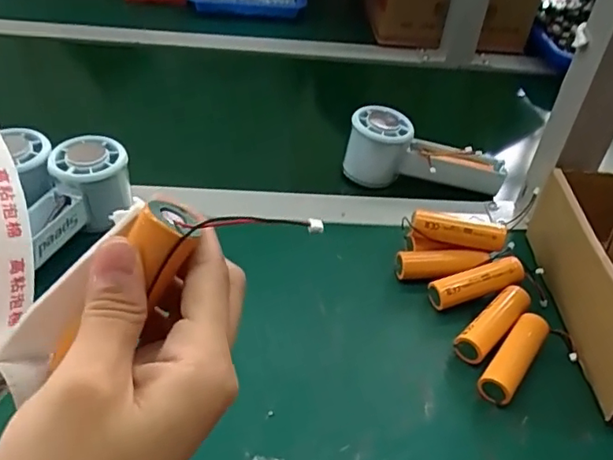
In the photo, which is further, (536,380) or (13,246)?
(536,380)

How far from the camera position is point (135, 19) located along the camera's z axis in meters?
0.812

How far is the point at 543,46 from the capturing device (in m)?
0.785

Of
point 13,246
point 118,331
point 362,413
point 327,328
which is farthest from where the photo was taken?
point 327,328

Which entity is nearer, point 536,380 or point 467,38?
point 536,380

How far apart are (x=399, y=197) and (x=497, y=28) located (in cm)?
38.6

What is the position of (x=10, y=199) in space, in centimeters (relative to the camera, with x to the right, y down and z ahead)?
(-10.9, -1.1, 20.8)

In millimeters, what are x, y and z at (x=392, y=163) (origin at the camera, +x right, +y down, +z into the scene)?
(80, -62, 526)

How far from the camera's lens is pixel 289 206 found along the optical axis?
1.668ft

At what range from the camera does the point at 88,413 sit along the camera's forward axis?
0.494 ft

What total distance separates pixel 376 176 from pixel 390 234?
0.078 m

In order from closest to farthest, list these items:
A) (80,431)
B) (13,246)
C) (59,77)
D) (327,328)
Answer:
1. (80,431)
2. (13,246)
3. (327,328)
4. (59,77)

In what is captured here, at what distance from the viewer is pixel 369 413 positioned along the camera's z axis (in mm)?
354

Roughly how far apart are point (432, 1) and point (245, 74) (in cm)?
27.3

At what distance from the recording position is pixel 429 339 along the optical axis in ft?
1.333

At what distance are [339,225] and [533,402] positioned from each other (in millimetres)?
208

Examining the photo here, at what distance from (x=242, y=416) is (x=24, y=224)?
0.191 metres

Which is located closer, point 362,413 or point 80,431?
point 80,431

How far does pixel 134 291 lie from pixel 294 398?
205 mm

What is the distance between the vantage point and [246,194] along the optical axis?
1.687 feet

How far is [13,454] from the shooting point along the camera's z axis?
14.7cm

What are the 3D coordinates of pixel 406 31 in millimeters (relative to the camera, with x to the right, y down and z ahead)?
(137, -272, 772)

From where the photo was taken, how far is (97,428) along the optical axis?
5.91 inches
